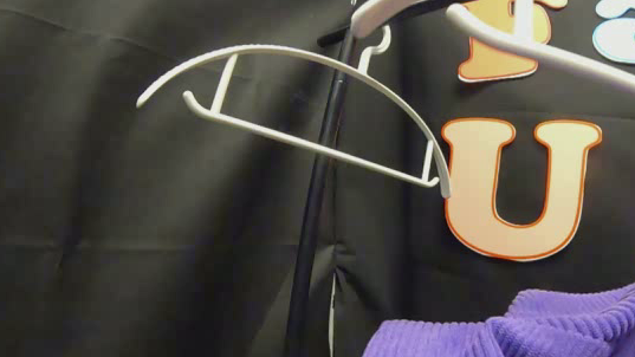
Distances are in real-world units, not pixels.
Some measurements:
Measured point to point, the spot at column 78, row 270 and the spot at column 466, row 73 are 0.915 m apart.
From the camera's viewpoint, the closer of the spot at column 157, row 335 and the spot at column 466, row 73 is the spot at column 157, row 335.
The range from the camera to the spot at column 455, row 267 is 0.757 m.
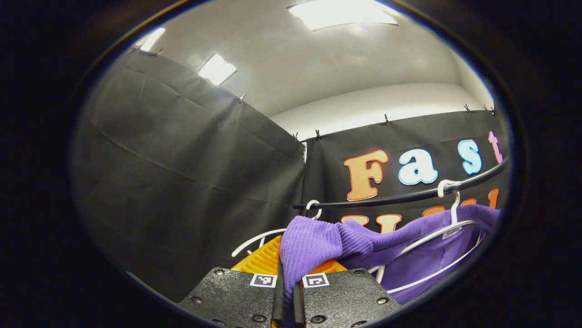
Measured point to point, the spot at column 304, row 110 and the spot at column 316, row 181 are 1.819 m apart.
From the camera's viewpoint, the closer of the spot at column 298, row 115 and the spot at column 380, row 120 is the spot at column 380, row 120.
The range from the camera to the spot at column 316, row 181 is 1.055 m.
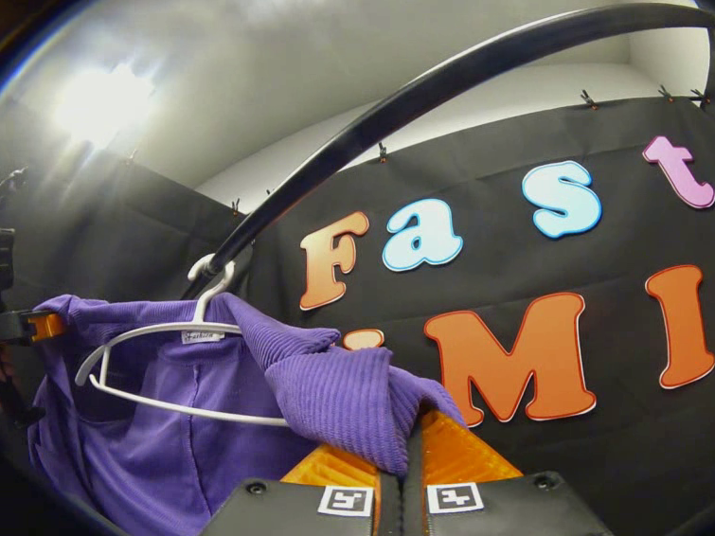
Measured point to point, the spot at column 635, row 394 and the spot at column 162, row 276 are 1.526 m apart.
From the camera's viewpoint, the closer of the spot at column 197, row 255 and the spot at column 490, row 158 is the spot at column 490, row 158.
The range from the camera to the spot at column 162, row 276 is 1.061 m.
